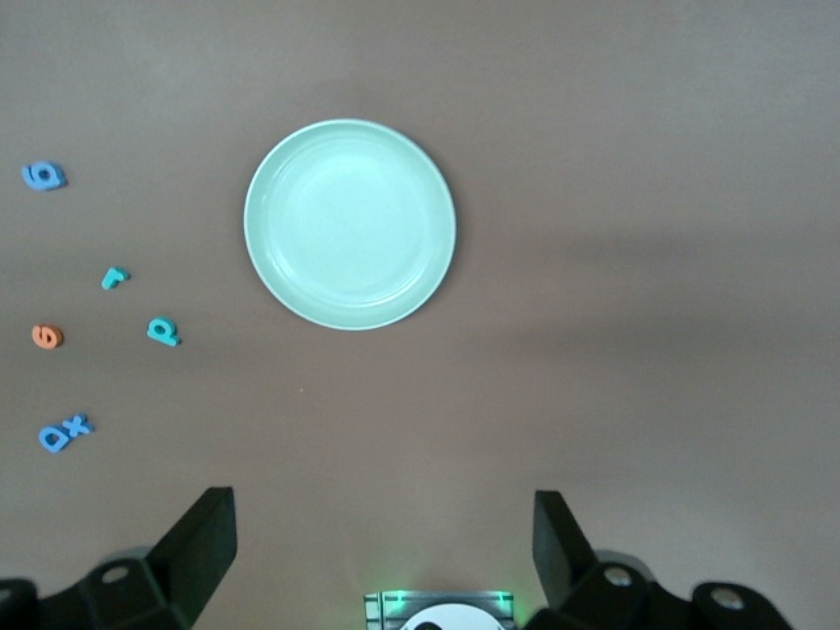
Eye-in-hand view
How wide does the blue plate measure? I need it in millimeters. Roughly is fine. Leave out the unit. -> 197
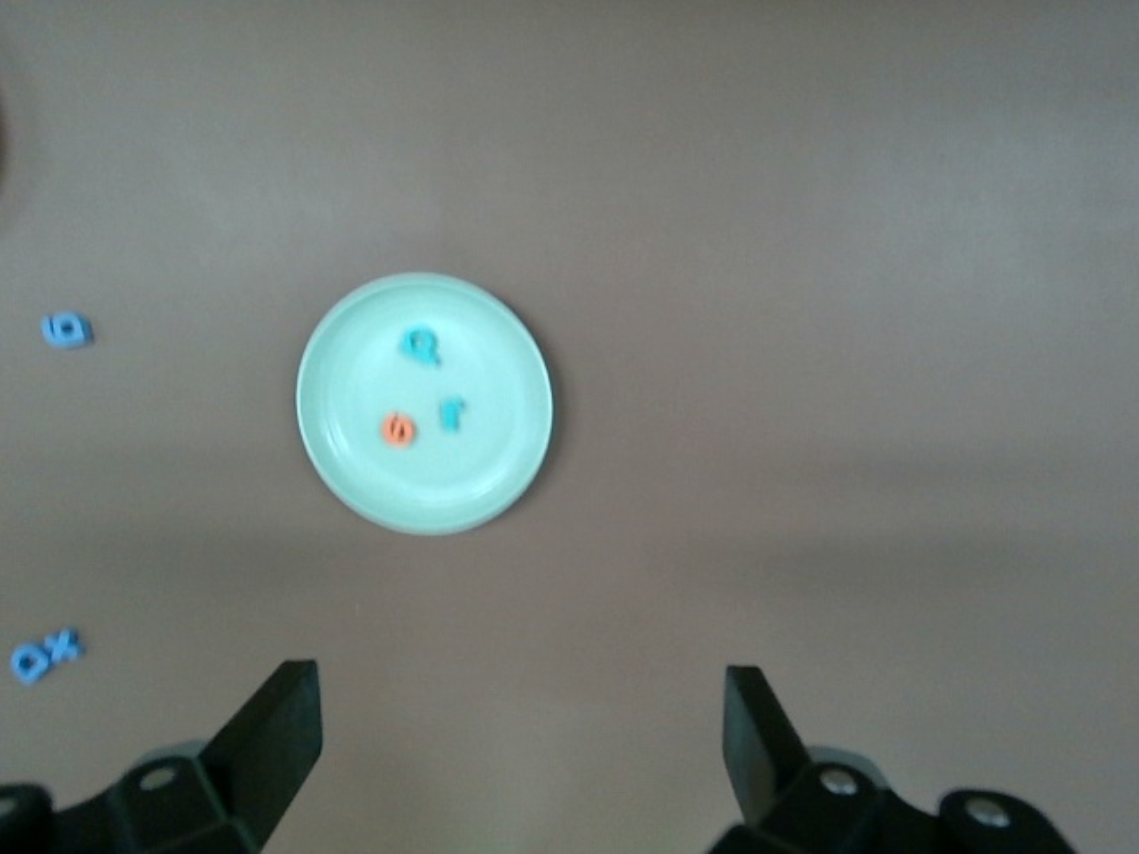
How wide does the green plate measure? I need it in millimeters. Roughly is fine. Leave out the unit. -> 198
